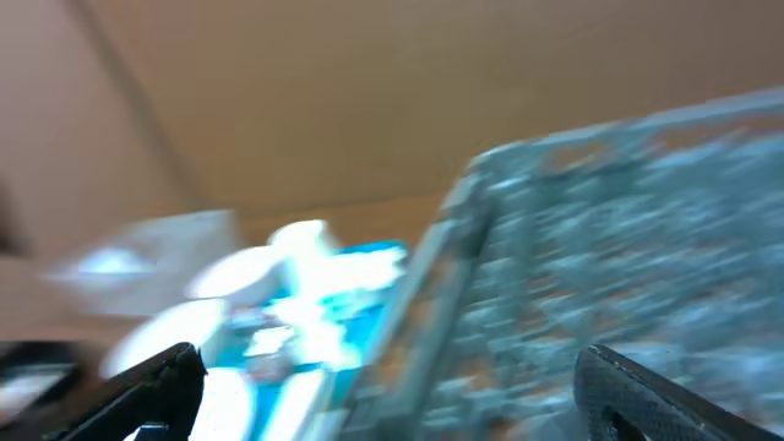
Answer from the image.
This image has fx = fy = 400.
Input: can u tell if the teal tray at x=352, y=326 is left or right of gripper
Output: Left
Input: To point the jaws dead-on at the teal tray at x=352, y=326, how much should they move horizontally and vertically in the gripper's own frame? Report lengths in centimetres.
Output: Left: 4.1 centimetres and down: 20.9 centimetres
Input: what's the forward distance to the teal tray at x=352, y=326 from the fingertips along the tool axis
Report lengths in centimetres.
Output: 26.5 centimetres
